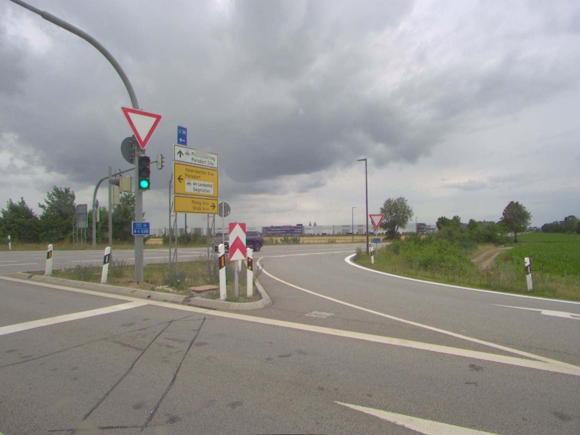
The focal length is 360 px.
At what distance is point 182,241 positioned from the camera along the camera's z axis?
43.7 m

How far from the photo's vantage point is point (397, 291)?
9.71 m

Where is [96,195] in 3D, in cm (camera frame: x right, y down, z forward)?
(-1642, -176, 3016)

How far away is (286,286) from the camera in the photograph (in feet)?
32.2

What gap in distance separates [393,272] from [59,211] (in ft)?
127

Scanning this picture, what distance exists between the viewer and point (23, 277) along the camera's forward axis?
36.7 ft

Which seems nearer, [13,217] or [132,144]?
[132,144]

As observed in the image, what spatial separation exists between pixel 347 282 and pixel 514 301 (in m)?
4.55

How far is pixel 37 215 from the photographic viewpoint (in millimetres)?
39321

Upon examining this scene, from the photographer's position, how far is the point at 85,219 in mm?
32030

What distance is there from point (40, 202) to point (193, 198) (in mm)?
36743

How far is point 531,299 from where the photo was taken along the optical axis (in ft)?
29.7

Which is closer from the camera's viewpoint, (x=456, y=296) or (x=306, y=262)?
(x=456, y=296)

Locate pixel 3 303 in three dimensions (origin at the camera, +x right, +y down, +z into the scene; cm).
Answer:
(-580, 167, 716)

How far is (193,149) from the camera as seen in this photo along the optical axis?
42.7 feet

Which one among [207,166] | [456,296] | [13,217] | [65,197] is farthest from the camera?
[65,197]

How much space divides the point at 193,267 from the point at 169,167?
207 inches

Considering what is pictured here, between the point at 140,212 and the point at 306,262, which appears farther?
the point at 140,212

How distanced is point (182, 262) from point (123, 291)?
8763 mm

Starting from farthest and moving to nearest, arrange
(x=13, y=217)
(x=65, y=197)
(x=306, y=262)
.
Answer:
(x=65, y=197), (x=13, y=217), (x=306, y=262)

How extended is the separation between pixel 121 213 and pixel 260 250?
18687 mm

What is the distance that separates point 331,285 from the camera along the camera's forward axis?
10.5 m

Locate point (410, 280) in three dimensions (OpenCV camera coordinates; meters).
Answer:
(4.56, 2.27, 13.38)
